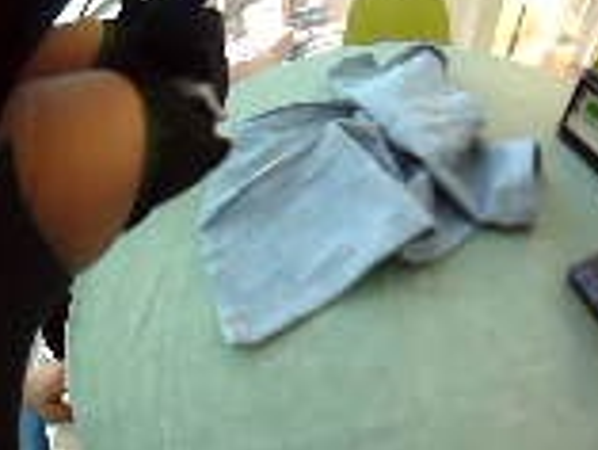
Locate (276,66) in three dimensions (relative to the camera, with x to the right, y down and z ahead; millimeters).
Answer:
(-74, -309, 596)

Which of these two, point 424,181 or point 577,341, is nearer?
point 577,341

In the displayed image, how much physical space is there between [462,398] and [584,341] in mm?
106

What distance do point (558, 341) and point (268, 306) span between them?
0.222 m

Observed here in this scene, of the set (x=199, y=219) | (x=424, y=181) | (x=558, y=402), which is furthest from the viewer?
(x=199, y=219)

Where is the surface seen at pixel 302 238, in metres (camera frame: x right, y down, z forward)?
(0.003, 0.011, 0.271)

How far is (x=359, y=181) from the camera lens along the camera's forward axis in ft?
0.831

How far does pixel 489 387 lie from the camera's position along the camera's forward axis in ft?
0.499

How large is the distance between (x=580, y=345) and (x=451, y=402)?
0.359 feet

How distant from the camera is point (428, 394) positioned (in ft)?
0.542

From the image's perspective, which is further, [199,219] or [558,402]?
[199,219]

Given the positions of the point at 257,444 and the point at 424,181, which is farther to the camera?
the point at 424,181

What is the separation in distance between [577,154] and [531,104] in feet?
0.403

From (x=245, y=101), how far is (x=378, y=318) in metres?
0.434

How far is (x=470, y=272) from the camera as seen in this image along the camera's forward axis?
209 mm

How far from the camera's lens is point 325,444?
0.543ft

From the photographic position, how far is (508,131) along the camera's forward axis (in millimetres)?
316

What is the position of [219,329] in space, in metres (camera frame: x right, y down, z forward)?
(-0.070, 0.078, 0.249)

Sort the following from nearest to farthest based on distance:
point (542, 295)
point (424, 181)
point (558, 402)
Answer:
point (558, 402)
point (542, 295)
point (424, 181)

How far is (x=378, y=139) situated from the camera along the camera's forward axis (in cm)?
28.9

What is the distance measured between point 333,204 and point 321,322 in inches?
3.89

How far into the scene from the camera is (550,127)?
0.310 m

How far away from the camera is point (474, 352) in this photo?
0.171m
